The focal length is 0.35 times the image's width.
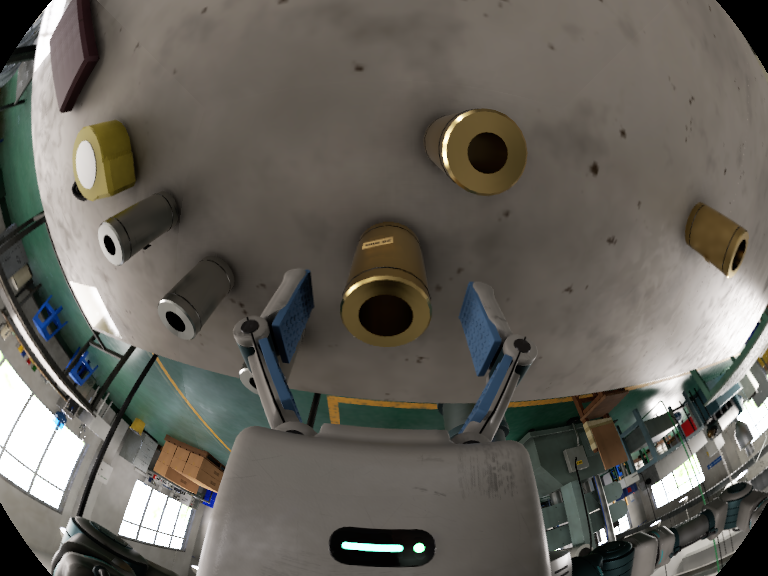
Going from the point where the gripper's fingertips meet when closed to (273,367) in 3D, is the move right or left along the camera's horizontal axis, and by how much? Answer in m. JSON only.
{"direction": "left", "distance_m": 0.039}

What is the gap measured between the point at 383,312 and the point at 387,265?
0.118 ft

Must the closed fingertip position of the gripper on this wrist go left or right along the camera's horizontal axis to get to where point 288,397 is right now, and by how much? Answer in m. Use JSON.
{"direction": "left", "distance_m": 0.031}

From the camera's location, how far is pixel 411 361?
24.6 cm

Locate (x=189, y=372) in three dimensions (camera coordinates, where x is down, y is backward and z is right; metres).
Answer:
(0.704, -1.715, -1.620)

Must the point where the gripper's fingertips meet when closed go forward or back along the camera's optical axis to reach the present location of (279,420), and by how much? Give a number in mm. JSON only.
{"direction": "back", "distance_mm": 65}

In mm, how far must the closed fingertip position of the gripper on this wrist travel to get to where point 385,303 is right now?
18

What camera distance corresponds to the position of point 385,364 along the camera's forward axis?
9.83 inches

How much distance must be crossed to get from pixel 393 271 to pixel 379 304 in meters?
0.040

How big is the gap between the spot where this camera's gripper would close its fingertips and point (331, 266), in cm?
7.1

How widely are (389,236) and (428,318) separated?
53 mm

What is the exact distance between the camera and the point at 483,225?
0.550 feet

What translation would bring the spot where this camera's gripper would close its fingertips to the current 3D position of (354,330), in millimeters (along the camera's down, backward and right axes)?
(15, 6, -17)

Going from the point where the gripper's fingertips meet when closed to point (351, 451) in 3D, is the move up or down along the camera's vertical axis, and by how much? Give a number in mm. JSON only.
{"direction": "down", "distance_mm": 28}

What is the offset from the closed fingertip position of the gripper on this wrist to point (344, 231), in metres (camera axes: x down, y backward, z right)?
(-0.044, -0.039, -0.029)

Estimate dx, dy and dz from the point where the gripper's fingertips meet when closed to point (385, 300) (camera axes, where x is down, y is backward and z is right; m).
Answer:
(0.001, -0.020, -0.001)

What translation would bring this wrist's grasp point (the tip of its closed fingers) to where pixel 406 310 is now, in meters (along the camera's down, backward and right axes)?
(0.006, -0.003, 0.010)

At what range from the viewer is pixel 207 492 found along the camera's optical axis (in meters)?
5.533

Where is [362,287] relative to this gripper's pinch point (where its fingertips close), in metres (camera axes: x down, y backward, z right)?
(-0.007, 0.021, -0.012)

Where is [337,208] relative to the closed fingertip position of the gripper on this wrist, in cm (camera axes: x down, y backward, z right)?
(-5.8, -2.9, -3.2)
